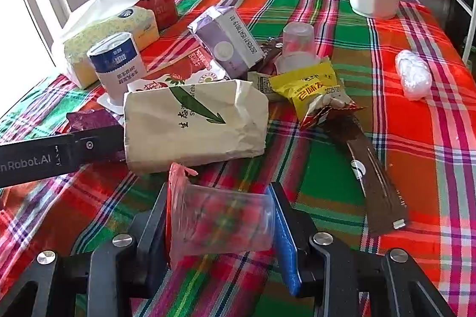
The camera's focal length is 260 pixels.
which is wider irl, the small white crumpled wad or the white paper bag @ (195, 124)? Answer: The white paper bag.
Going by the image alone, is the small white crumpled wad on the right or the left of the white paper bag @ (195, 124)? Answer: Right.
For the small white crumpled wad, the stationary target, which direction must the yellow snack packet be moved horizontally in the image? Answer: Right.
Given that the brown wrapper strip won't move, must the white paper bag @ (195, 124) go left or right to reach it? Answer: Right.
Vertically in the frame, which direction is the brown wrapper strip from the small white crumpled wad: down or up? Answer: Down.
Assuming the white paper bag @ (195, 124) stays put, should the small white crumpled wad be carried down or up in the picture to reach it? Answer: Down.
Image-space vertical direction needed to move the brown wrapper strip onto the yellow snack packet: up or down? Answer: Up.
